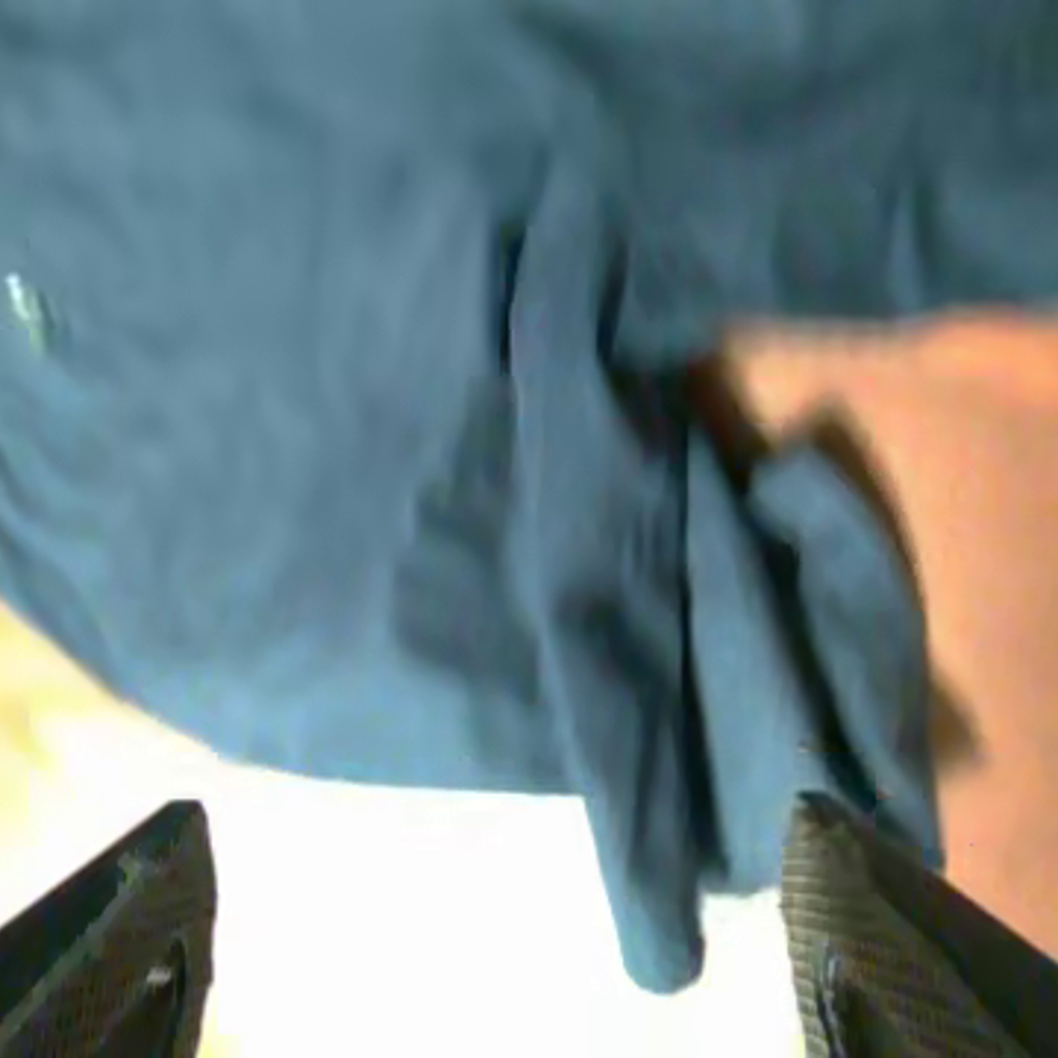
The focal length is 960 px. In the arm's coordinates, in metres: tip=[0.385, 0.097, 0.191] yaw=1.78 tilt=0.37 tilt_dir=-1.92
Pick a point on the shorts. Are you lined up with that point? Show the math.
Shorts: pixel (295, 442)
Where the gripper would land: (705, 495)
Offset right in the image ~ -0.138 m
Offset up in the image ~ 0.007 m
Image right, in the arm's axes = (cos(yaw), sin(yaw)) = (cos(1.78), sin(1.78)) = (-0.208, 0.978)
Image up, in the arm's axes = (-sin(yaw), cos(yaw)) = (-0.978, -0.208)
Move = offset right * image right + offset up * image up = -0.138 * (-0.208, 0.978) + 0.007 * (-0.978, -0.208) = (0.022, -0.136) m
Target = tip + move = (0.385, 0.097) + (0.022, -0.136) = (0.407, -0.039) m
Length of the move = sqrt(0.022**2 + (-0.136)**2) = 0.138 m
Lined up (within 0.02 m)? 0.138 >= 0.02, so no
